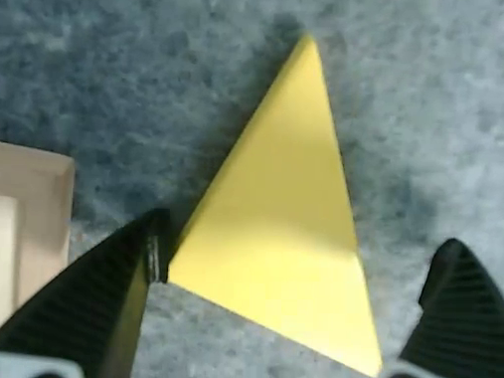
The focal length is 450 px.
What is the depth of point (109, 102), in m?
0.11
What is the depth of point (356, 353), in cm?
11.7
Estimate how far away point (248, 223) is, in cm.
10.6
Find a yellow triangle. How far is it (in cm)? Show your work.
Location: (266, 250)
Opposite edges: (182, 238), (349, 204)
Span in pixels = sqrt((349 - 182)**2 + (238 - 204)**2) = 170 px
Physical span ~ 4.0 cm
Depth = focal length * physical span / span in pixels = 450 * 4.0 / 170 = 10.6 cm
